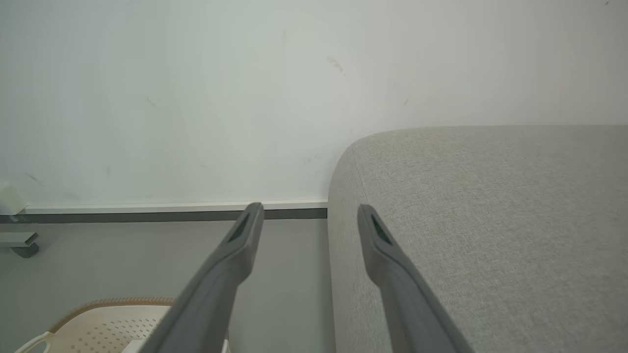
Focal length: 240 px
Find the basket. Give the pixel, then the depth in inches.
[98, 318], 14.6 in
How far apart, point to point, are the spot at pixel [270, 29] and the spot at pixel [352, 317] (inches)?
They're about 18.8 in apart.
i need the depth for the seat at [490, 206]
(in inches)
I'd estimate 9.0 in.
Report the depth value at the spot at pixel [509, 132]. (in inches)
I'd say 13.9 in.
